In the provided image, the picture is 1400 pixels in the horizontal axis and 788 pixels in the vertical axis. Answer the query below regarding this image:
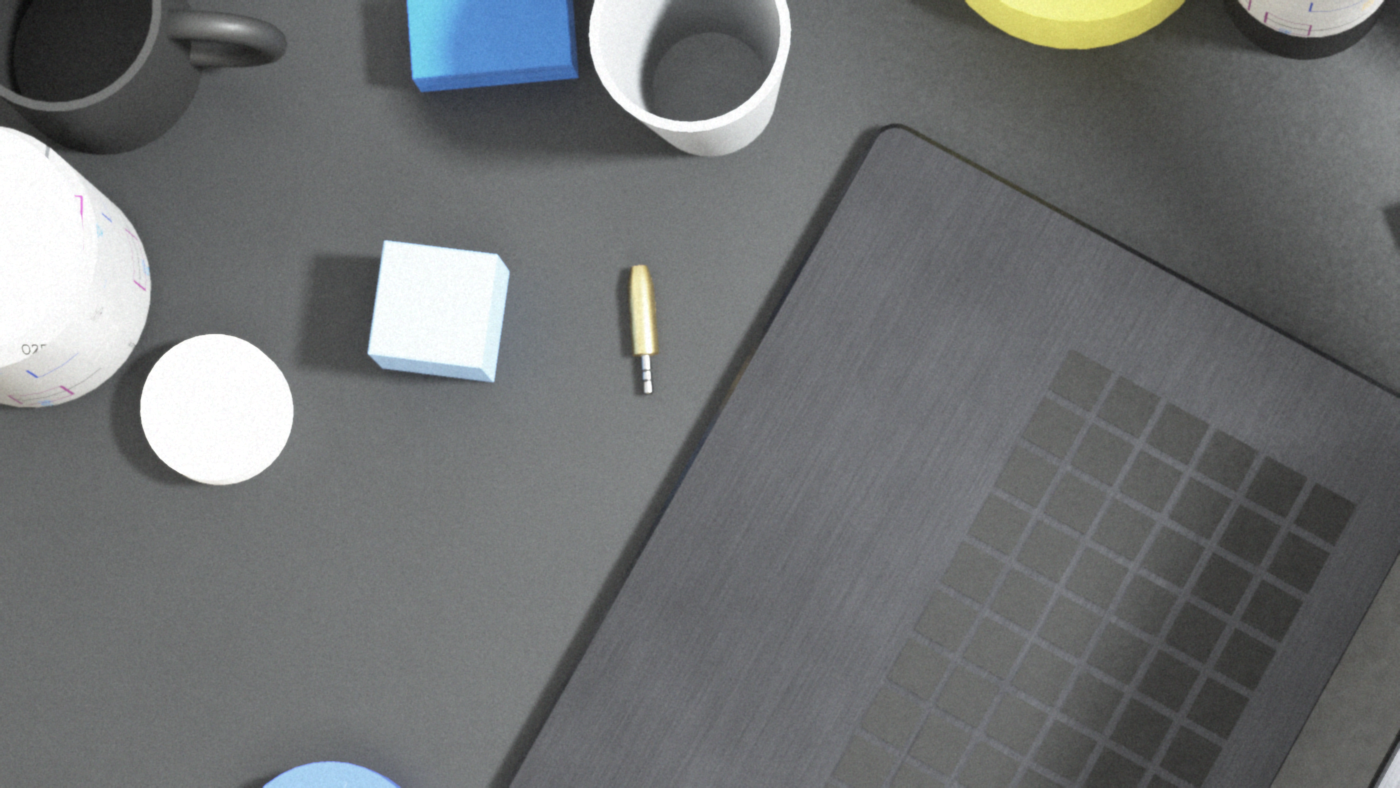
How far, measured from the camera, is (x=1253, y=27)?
1.66m

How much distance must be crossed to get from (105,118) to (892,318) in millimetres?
279

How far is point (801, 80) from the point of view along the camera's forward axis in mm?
1688

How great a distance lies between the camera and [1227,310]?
165.5cm

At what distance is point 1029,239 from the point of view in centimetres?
166.3

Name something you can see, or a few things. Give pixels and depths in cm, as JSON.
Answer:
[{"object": "cup", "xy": [693, 66], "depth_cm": 168.7}, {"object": "mug", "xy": [104, 51], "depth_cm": 170.2}]

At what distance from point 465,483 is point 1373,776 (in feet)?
1.26

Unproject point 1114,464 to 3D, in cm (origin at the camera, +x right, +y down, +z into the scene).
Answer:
(14.2, 2.4, 165.0)

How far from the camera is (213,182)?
1698 millimetres

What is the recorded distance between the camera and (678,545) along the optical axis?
5.438 ft

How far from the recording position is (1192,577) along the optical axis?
1644 mm

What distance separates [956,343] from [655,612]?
0.14 meters

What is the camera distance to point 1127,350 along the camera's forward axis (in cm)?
165.5

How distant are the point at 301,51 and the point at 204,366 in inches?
4.70

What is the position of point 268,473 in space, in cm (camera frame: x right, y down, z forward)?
(-15.1, 2.8, 168.3)
